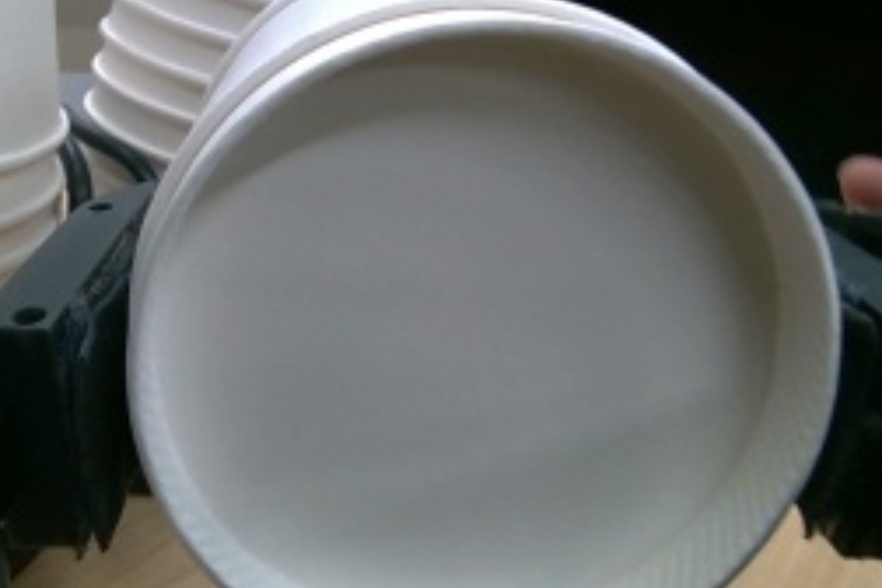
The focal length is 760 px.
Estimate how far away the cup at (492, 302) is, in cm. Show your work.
Physical size ≈ 6.8 cm
Endpoints: (134, 302), (838, 302)
Size in the image = 838 − 134 = 704 px
Distance from the camera = focal length × physical size ÷ size in the image = 760 × 6.8 ÷ 704 = 7.3 cm
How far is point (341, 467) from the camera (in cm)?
8.0
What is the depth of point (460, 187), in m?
0.075
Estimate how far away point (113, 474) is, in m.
0.082
